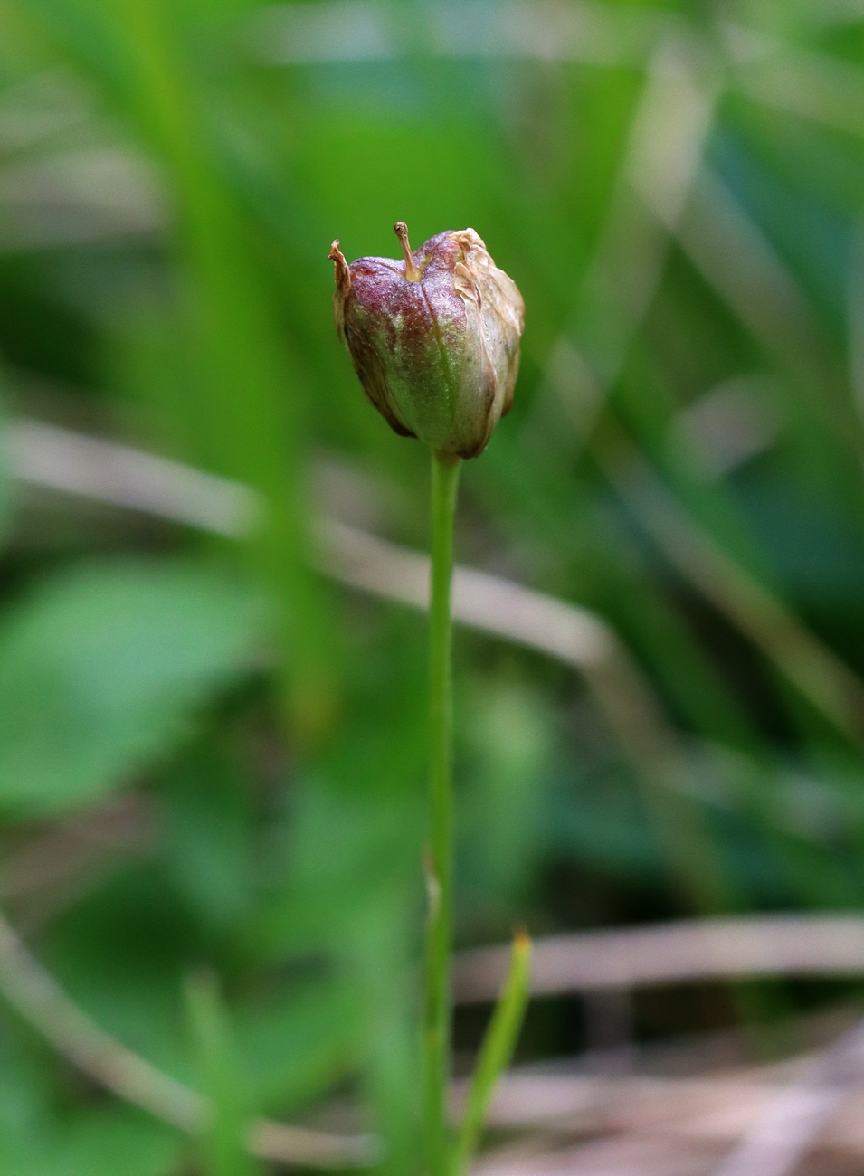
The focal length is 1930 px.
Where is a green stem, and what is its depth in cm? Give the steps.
Pixel: (441, 818)
Endpoints: (435, 1171), (441, 459)
Span in the image = √((441 - 435)² + (1171 - 459)²) = 712 px
Physical span ≈ 4.0 cm
Depth = focal length × physical span / span in the image = 1930 × 4.0 / 712 = 10.8 cm
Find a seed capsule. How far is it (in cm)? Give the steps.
Pixel: (432, 336)
Endpoints: (395, 226), (478, 454)
Span in the image = √((478 - 395)² + (454 - 226)²) = 243 px
Physical span ≈ 1.3 cm
Depth = focal length × physical span / span in the image = 1930 × 1.3 / 243 = 10.3 cm
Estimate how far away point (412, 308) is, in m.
0.098
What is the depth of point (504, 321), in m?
0.102
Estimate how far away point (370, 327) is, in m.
0.099
